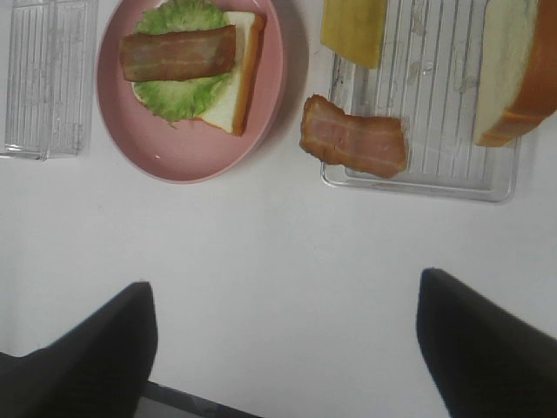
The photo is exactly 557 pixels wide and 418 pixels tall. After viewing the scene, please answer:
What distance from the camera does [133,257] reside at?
46.6 cm

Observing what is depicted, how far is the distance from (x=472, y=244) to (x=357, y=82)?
0.531 ft

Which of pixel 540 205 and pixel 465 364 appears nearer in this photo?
pixel 465 364

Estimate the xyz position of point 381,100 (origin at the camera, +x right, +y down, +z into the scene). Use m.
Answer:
(0.087, -0.078, 0.367)

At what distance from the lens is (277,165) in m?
0.404

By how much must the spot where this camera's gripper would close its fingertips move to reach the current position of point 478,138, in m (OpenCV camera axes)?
(0.145, -0.071, 0.198)

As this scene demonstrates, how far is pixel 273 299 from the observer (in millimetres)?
405

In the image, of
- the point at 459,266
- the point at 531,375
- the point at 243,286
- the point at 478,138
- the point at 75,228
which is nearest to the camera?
the point at 531,375

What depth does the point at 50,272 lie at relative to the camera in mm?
514

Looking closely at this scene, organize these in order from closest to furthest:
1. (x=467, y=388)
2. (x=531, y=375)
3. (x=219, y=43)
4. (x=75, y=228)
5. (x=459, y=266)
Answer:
1. (x=531, y=375)
2. (x=467, y=388)
3. (x=459, y=266)
4. (x=219, y=43)
5. (x=75, y=228)

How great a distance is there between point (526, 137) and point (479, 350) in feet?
0.951

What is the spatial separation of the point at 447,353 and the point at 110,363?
0.248 feet

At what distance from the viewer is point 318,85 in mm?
388

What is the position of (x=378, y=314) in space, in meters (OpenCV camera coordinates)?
(0.084, 0.103, 0.370)

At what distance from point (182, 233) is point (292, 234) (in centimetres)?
11.9

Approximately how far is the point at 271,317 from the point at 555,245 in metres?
0.239

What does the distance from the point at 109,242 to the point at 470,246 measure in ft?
1.190

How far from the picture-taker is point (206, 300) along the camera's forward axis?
43.2 centimetres

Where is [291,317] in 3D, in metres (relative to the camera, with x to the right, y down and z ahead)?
(0.012, 0.114, 0.399)

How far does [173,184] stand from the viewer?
409mm

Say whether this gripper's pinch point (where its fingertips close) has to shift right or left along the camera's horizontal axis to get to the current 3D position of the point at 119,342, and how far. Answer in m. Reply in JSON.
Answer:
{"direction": "left", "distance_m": 0.035}

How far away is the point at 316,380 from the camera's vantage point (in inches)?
15.36

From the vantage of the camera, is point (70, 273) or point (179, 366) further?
point (70, 273)

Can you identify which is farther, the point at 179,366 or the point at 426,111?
the point at 179,366

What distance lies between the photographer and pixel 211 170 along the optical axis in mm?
411

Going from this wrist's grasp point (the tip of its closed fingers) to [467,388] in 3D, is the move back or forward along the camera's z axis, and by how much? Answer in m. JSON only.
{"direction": "back", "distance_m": 0.026}

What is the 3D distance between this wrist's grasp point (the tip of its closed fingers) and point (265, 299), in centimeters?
29.6
